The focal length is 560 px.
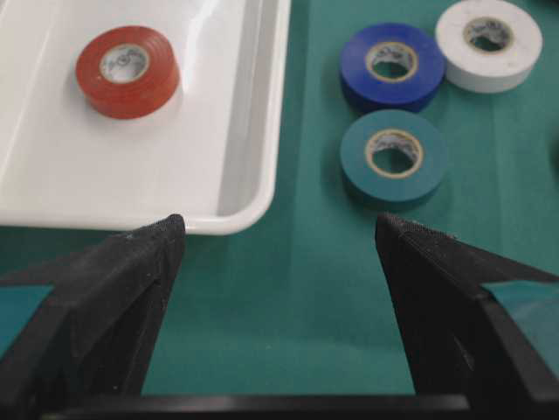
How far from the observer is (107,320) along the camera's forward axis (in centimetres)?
10.5

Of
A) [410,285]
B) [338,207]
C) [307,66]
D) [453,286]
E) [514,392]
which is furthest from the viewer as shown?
[307,66]

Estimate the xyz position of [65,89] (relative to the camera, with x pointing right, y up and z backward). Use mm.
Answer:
(-167, 93, -433)

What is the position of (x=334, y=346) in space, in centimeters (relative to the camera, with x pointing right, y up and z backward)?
(3.4, -8.4, -33.6)

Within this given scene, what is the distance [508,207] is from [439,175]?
53mm

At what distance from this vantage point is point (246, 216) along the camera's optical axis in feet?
1.090

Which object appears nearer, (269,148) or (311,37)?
(269,148)

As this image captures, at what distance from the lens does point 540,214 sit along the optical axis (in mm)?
368

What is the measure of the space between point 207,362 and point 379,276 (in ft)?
0.393

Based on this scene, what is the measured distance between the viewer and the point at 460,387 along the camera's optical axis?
123 mm

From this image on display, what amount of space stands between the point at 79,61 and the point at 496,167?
0.313m

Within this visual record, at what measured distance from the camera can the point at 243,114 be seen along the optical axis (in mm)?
415

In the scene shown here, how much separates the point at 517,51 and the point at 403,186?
0.143 m

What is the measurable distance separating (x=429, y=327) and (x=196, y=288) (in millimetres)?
243

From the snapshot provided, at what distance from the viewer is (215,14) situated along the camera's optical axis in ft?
1.517

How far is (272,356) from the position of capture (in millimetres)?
334

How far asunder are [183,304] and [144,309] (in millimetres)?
220

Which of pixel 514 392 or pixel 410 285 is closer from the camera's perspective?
pixel 514 392

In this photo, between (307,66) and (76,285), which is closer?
(76,285)

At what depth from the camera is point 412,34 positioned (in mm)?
417

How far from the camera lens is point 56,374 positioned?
3.46 inches

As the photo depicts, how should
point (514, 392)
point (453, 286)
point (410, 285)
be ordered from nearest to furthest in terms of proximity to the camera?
point (514, 392) < point (453, 286) < point (410, 285)

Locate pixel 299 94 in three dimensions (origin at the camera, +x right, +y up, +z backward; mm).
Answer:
(17, 87, -422)
